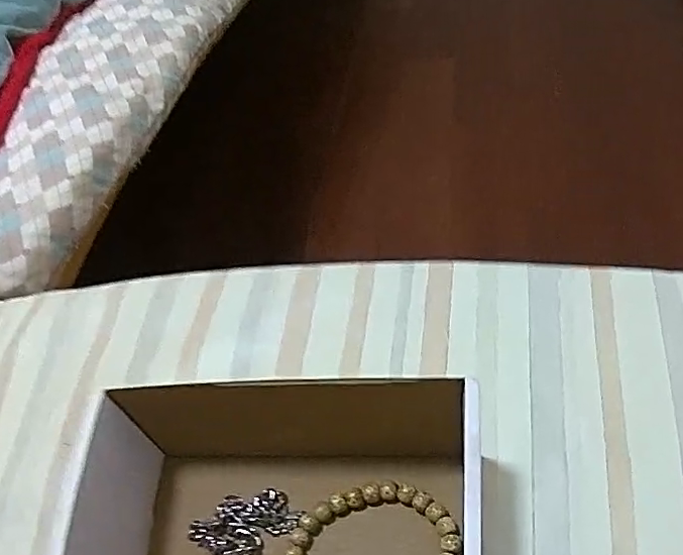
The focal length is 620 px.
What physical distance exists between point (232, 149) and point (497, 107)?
1.849 ft

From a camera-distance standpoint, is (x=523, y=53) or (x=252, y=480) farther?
(x=523, y=53)

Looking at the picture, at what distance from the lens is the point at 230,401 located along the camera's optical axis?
0.280 meters

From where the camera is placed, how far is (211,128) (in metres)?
1.415

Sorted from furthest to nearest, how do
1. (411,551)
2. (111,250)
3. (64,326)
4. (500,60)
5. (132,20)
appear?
(500,60), (111,250), (132,20), (64,326), (411,551)

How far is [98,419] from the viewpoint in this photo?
275 millimetres

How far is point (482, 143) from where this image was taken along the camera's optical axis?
46.99 inches

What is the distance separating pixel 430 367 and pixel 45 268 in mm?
387

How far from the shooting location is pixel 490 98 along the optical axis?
4.287 feet

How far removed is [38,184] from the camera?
556mm

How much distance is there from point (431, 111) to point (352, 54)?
14.51 inches

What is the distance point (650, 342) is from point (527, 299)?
3.01 inches

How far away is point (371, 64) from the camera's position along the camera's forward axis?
1.487 metres

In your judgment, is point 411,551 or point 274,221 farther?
point 274,221

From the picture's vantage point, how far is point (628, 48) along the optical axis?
141.6cm

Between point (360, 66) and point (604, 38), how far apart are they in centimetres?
62.4

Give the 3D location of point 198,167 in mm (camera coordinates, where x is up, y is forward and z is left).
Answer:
(247, 1317, 314)

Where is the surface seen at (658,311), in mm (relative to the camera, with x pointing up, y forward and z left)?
(-14, 333, -184)

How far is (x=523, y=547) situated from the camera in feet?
0.849

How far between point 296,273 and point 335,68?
3.997 feet

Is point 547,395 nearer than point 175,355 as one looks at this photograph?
Yes

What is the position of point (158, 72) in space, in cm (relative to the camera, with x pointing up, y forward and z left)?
(25.6, 71.1, 23.0)

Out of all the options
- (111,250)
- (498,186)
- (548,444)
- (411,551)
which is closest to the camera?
(411,551)
